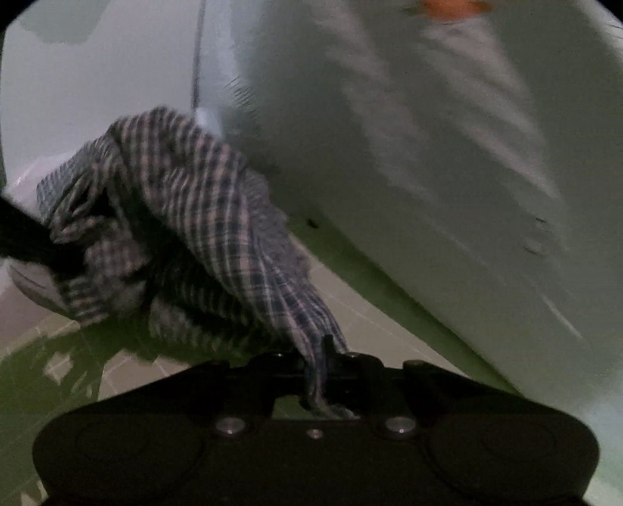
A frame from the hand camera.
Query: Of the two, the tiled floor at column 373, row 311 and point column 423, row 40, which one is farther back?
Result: I think the tiled floor at column 373, row 311.
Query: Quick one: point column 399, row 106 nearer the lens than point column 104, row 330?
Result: yes
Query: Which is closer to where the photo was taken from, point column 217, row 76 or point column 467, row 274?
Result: Point column 467, row 274, I think.
